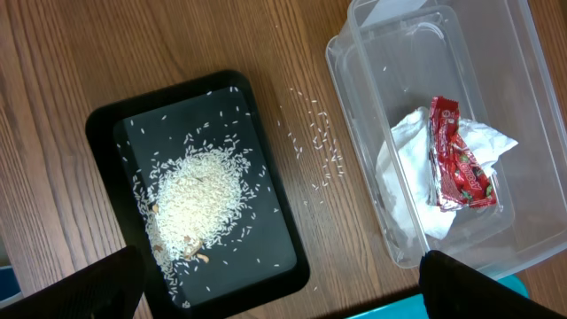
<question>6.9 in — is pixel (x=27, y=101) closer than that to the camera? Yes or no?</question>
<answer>No</answer>
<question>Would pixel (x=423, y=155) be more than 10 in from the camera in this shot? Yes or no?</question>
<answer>Yes</answer>
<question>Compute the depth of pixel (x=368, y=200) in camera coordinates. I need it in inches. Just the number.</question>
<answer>15.2</answer>
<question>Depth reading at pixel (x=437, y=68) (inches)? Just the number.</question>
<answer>15.3</answer>
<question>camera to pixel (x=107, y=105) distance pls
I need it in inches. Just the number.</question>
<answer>12.3</answer>
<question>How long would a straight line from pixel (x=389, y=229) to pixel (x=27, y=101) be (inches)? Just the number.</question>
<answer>18.8</answer>
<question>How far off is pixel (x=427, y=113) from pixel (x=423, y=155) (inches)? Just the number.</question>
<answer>2.0</answer>
